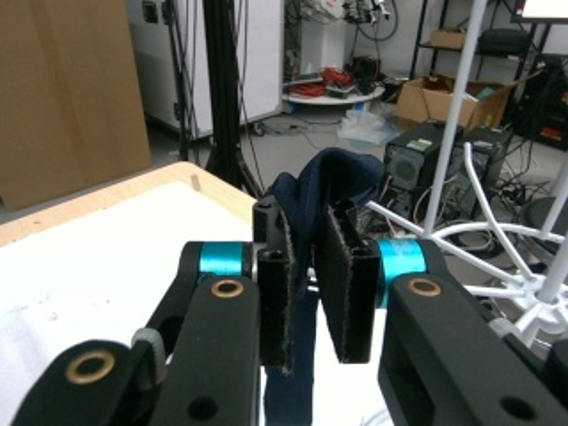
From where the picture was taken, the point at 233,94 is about 1.39 meters away.
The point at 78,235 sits 0.52 meters from the camera.
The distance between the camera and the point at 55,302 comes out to 0.41 meters.
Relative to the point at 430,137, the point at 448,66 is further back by 1.31 meters.
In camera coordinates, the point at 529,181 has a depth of 2.12 meters.
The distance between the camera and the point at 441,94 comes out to 2.37 meters.
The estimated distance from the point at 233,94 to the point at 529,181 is 1.68 meters.
